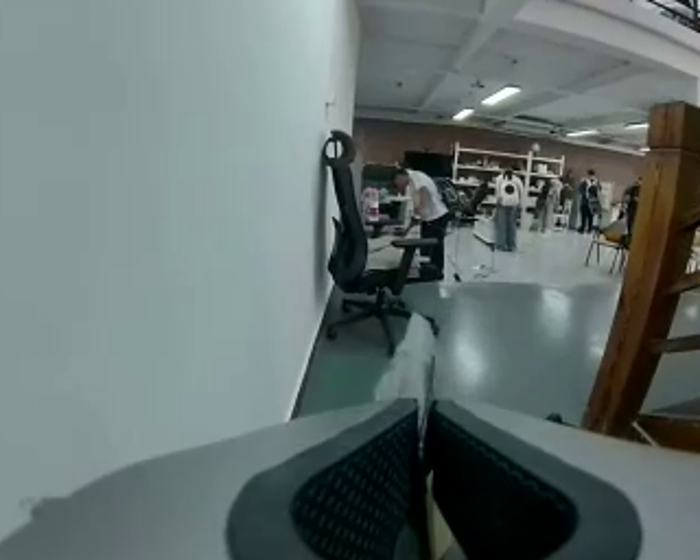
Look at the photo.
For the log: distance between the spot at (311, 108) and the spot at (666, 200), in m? 1.37 m.
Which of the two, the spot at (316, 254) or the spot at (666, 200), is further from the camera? The spot at (316, 254).
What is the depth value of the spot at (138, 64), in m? 0.32 m.
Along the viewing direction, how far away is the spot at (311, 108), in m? 1.30 m.
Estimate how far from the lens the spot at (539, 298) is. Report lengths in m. 2.50 m.
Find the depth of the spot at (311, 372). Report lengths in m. 1.60 m.
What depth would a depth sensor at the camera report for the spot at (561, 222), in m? 4.40 m.
